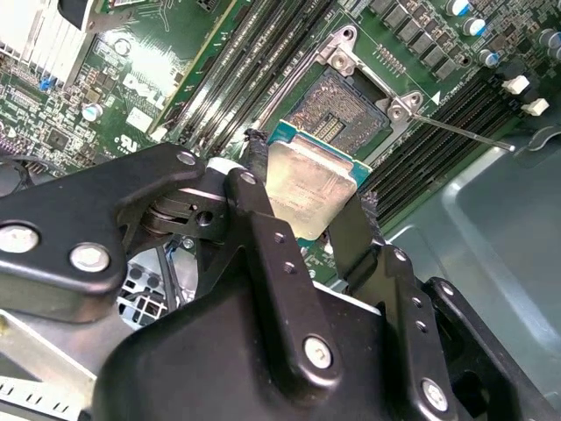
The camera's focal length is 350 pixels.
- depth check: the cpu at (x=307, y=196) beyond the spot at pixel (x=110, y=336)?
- yes
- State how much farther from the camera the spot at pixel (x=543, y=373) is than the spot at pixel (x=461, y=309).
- Estimated 28 millimetres.
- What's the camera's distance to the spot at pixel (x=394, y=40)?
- Looks like 187 millimetres.
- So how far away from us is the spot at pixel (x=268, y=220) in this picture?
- I'd say 90 millimetres.
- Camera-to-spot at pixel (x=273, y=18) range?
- Looks like 181 millimetres.
